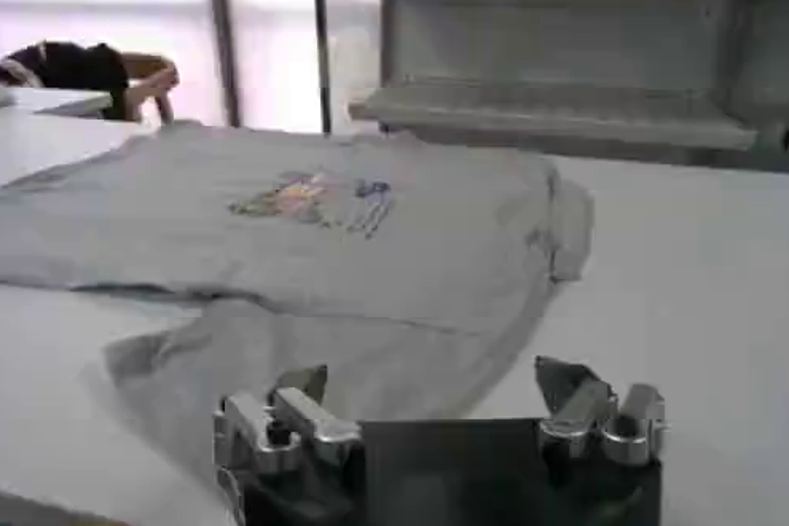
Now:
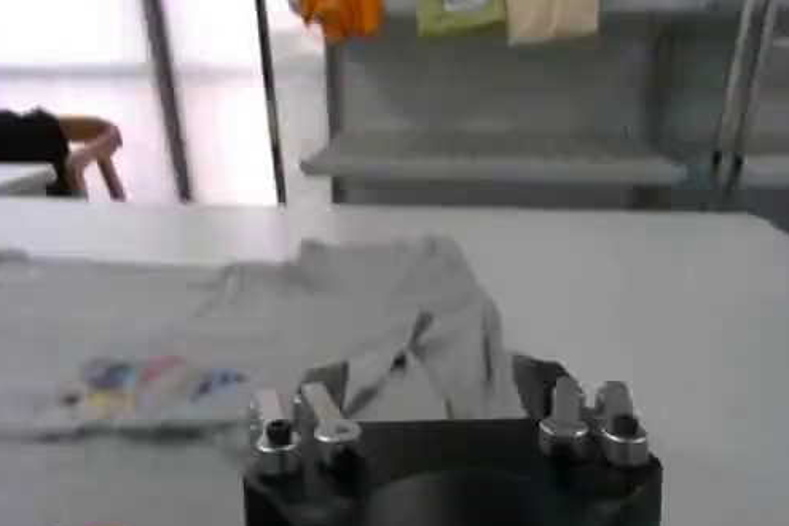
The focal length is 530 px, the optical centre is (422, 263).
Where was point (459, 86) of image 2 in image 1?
[518, 35]
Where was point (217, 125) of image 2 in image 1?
[270, 66]
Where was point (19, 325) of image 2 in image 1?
[69, 229]
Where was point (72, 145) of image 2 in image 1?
[132, 81]
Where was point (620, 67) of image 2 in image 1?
[693, 21]
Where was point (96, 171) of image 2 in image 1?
[153, 106]
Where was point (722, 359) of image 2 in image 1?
[774, 311]
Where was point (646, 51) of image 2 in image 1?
[723, 4]
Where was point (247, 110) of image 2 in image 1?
[301, 52]
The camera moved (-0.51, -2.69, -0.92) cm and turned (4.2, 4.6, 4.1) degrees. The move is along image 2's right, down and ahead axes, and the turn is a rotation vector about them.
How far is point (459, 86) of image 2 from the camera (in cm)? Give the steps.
Match in image 1: (518, 35)
Lens distortion: small
Corrected for the turn = (518, 35) rotated by (-4.2, -4.6, -4.1) degrees = (458, 77)
Disparity in y = 77 - 86 = -9 px, too small to triangulate
Depth by eye ~ 153.5 cm
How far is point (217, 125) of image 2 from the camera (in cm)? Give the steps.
Match in image 1: (270, 66)
Lens distortion: small
Corrected for the turn = (270, 66) rotated by (-4.2, -4.6, -4.1) degrees = (214, 117)
Disparity in y = 117 - 125 = -8 px, too small to triangulate
Depth by eye ~ 193.7 cm
